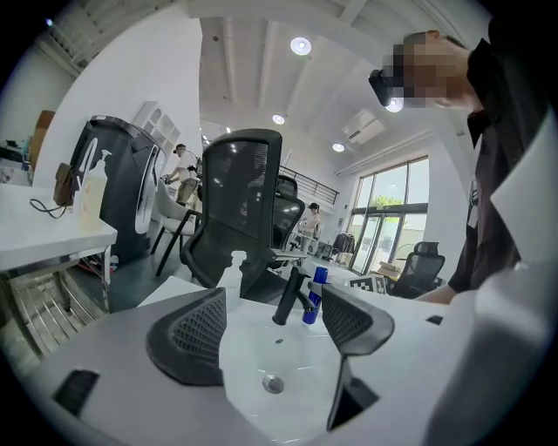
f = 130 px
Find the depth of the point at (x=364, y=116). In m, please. 3.2 meters
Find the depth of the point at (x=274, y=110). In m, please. 5.3 meters
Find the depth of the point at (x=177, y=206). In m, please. 0.9 meters
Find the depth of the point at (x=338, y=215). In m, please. 6.3 meters
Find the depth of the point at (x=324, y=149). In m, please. 6.1 meters
